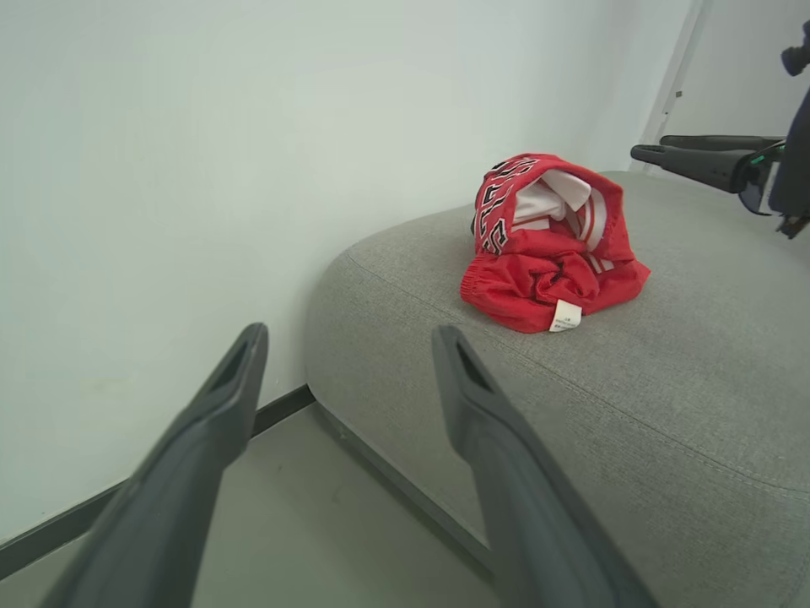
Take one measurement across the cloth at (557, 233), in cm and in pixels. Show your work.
True span ≈ 14.8 cm
Endpoints: (470, 263), (622, 212)
Span in pixels = √((622 - 470)² + (263 - 212)²) = 160 px
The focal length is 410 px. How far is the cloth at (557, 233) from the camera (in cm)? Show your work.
Depth = focal length × true span / span in pixels = 410 × 14.8 / 160 = 37.9 cm
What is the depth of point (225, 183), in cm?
45.6
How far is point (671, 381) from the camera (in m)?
0.340
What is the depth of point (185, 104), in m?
0.386
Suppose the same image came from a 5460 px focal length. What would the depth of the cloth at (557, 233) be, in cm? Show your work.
Depth = focal length × true span / span in pixels = 5460 × 14.8 / 160 = 505.1 cm
